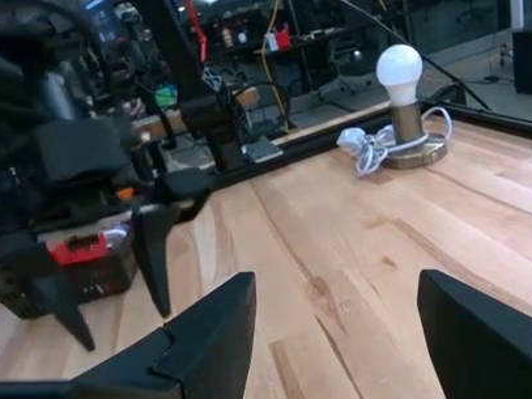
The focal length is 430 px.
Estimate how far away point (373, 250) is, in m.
0.421
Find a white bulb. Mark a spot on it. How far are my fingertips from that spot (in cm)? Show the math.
Where the fingertips would meet: pixel (347, 294), depth ≈ 10.9 cm
White bulb: pixel (400, 60), depth ≈ 57.2 cm
Ahead = object depth - fingertip depth = 57.2 - 10.9 = 46.3 cm
Right of the fingertips ≈ 11.6 cm
Down from the fingertips ≈ -23.4 cm
Straight-line distance = √(ahead² + right² + down²) = √(46.3² + 11.6² + (-23.4)²) = 53.2 cm
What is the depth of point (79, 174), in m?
0.253
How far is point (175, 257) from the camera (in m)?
0.522
